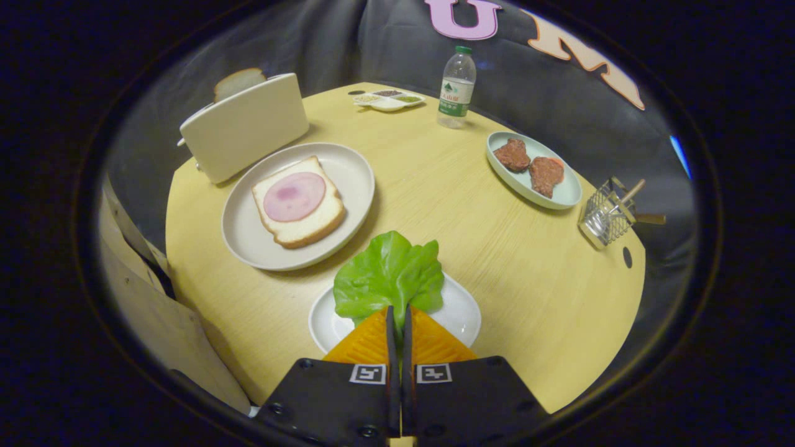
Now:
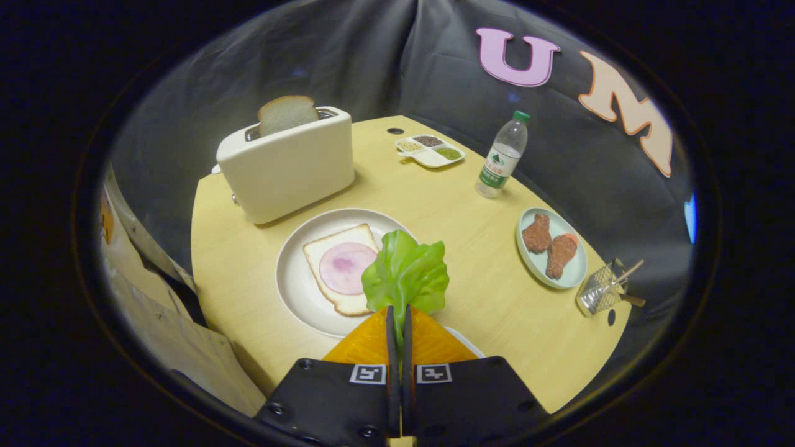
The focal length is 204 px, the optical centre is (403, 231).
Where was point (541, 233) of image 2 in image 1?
[517, 153]
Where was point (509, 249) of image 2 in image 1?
[484, 170]
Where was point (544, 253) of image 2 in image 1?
[525, 172]
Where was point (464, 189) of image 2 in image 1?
[425, 124]
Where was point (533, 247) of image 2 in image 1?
[510, 164]
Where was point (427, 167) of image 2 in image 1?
[385, 111]
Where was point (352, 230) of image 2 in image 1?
[300, 163]
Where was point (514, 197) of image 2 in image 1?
[482, 128]
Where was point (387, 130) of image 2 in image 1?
[348, 93]
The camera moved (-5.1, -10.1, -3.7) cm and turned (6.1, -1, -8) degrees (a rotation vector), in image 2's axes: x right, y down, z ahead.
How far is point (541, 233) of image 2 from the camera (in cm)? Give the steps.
Same point in image 1: (517, 153)
Lens distortion: too large to triangulate
Depth by eye ≈ 35.0 cm
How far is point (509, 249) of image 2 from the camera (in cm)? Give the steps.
Same point in image 1: (484, 170)
Lens distortion: too large to triangulate
Depth by eye ≈ 34.6 cm
